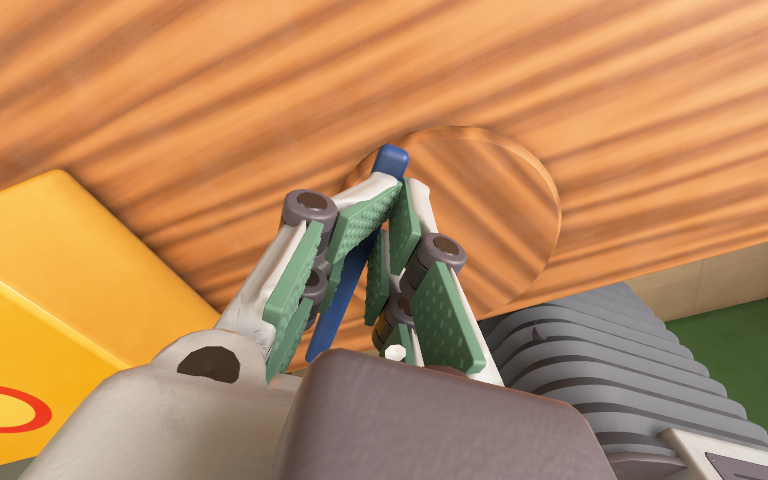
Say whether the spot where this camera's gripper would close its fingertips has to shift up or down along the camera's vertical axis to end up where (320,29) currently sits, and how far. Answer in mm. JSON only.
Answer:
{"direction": "up", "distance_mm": 190}

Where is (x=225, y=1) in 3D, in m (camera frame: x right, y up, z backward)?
(-0.139, 0.210, -0.269)

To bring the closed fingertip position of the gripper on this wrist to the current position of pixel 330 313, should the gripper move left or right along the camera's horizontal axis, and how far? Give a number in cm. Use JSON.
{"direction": "left", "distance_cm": 2.5}

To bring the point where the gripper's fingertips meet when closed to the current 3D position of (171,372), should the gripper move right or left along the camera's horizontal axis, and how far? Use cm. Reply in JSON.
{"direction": "left", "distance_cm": 2.2}

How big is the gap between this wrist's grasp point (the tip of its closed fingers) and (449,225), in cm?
25.3

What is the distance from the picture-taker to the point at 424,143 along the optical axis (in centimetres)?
31.8

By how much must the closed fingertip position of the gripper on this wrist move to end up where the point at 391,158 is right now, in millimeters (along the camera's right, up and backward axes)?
(10, 32, 7)

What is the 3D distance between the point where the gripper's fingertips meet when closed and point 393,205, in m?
0.017

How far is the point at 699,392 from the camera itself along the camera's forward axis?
49.9cm

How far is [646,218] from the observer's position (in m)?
0.388

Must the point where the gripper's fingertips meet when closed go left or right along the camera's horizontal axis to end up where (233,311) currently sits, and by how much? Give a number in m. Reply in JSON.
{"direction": "left", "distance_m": 0.023}

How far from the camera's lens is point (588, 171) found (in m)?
0.354

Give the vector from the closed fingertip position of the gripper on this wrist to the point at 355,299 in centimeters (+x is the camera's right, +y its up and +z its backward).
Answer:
(-3.7, -9.4, -33.8)

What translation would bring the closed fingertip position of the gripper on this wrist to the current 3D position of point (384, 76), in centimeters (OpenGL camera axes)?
(0.7, 15.9, -16.5)

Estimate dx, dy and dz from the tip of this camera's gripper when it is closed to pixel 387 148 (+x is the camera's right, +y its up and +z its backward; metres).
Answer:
(0.008, 0.036, 0.007)

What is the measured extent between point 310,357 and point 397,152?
0.492 feet

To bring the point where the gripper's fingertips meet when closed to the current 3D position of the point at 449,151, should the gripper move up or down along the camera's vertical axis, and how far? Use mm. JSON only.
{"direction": "up", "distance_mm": 91}

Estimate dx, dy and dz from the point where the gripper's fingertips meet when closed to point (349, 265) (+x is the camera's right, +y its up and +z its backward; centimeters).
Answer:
(-1.1, -1.5, -2.5)
